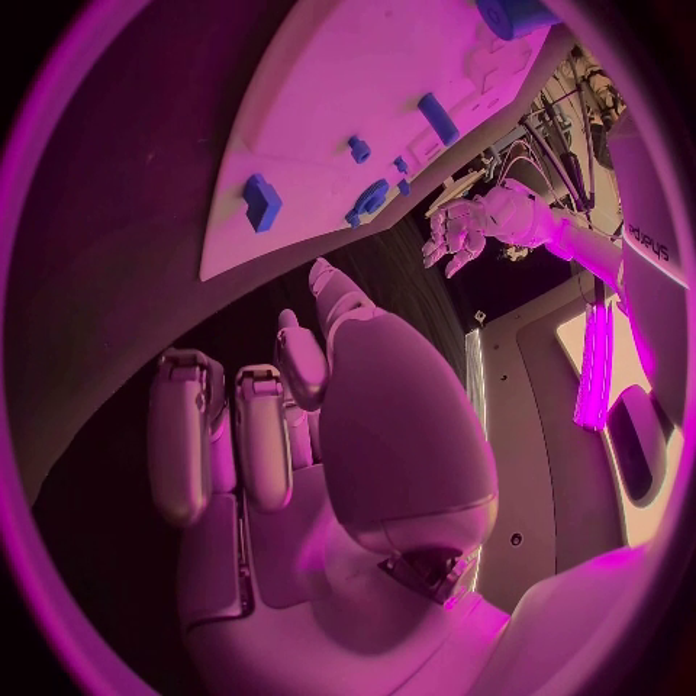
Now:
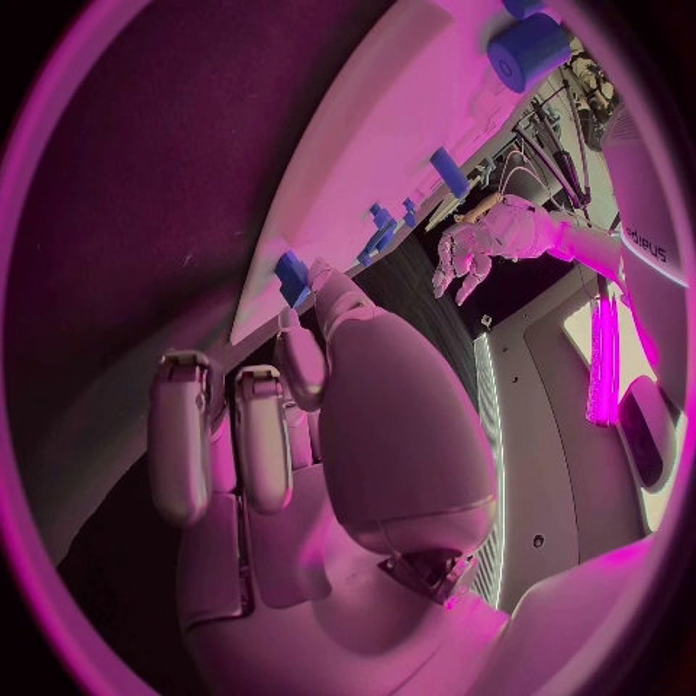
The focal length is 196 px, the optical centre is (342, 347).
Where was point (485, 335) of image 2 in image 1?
[477, 331]
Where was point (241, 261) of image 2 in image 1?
[207, 177]
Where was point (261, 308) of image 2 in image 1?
[232, 242]
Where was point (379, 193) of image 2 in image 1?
[360, 123]
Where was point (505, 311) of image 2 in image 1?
[499, 309]
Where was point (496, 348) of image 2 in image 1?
[487, 345]
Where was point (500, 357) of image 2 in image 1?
[491, 354]
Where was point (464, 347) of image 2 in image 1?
[456, 339]
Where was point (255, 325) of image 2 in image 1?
[227, 264]
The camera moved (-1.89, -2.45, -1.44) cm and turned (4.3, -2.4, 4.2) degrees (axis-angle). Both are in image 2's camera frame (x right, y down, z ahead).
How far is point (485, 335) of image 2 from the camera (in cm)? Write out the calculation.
In image 1: (477, 331)
Lens distortion: too large to triangulate
Depth ≈ 239.2 cm
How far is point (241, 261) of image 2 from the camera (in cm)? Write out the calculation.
In image 1: (207, 177)
Lens distortion: too large to triangulate
Depth ≈ 10.1 cm
